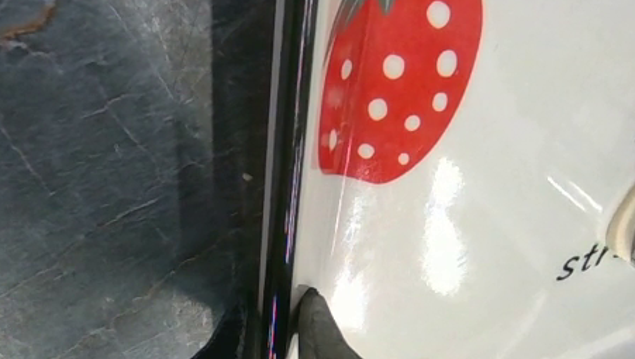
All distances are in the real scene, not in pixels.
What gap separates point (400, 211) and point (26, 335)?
3.56 inches

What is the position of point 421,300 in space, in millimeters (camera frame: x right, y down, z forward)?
(31, 37, 183)

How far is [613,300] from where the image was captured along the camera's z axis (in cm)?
25.5

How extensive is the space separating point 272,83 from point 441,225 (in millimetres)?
72

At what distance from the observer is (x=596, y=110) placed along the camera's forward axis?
170 mm

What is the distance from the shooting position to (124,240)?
0.389 feet

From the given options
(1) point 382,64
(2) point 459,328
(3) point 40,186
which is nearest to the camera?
(3) point 40,186

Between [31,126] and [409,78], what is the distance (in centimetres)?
7.4

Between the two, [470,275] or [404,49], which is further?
[470,275]

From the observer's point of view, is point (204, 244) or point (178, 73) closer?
point (178, 73)

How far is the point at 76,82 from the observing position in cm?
9.6

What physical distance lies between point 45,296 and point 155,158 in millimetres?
36

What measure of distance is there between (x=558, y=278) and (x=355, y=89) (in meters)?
0.133

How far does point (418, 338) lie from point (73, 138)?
13.3 cm

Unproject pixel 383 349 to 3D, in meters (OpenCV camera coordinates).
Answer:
(0.020, 0.053, 0.188)

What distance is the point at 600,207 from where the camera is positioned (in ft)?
0.666

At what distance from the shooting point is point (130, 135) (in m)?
0.106

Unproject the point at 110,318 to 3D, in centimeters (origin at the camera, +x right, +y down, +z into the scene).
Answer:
(-4.5, 3.0, 12.8)

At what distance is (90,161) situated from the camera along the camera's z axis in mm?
105

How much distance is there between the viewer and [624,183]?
202 mm

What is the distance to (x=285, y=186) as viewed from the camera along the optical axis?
12.6 cm

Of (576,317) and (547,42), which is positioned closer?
(547,42)

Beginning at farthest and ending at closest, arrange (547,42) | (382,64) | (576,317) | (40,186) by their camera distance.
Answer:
(576,317) → (547,42) → (382,64) → (40,186)
